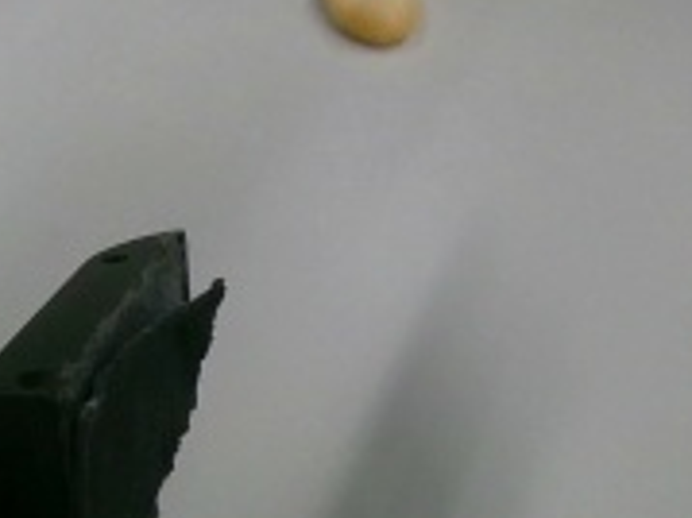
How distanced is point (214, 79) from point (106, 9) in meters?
0.035

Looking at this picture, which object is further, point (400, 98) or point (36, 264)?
point (400, 98)

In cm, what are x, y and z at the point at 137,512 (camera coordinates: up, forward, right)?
(-2.5, 8.3, -2.0)

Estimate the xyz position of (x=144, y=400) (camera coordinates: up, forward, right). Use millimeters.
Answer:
(-14, 84, -20)

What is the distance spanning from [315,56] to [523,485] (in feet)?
0.382

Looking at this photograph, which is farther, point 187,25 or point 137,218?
point 187,25

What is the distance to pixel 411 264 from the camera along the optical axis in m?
0.189

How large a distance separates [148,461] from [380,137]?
0.432 ft

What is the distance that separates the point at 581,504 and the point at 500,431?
0.84 inches

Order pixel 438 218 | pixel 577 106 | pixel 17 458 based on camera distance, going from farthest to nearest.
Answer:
pixel 577 106
pixel 438 218
pixel 17 458

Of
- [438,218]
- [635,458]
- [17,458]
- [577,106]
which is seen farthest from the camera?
[577,106]

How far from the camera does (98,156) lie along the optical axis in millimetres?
193

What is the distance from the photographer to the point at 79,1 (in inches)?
8.44

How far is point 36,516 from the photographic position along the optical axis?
71mm

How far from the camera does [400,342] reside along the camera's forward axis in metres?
0.179

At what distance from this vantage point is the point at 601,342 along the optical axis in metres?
0.185

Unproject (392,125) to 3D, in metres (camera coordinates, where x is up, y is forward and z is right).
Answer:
(0.033, 0.207, 0.012)

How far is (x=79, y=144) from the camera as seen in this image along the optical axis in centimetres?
19.4

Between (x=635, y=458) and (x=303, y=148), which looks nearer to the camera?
(x=635, y=458)

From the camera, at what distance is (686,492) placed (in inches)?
6.71

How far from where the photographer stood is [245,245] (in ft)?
0.612

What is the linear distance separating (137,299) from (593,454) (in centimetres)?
11.8

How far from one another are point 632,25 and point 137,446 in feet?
0.661
